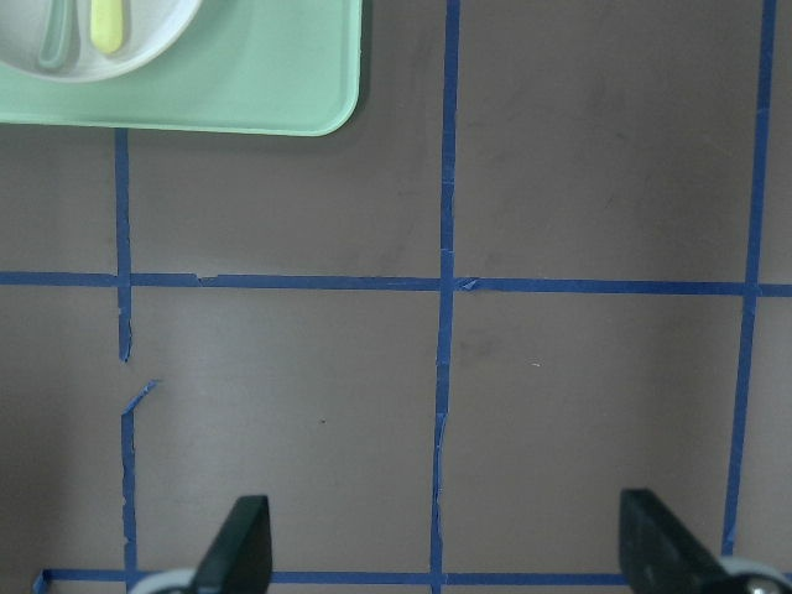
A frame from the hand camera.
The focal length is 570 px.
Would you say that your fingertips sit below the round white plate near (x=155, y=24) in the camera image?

Yes

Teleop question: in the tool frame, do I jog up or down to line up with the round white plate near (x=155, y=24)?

Up

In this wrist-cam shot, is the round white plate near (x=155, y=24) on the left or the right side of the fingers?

Left

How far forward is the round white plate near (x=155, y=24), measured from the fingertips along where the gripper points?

~274 mm

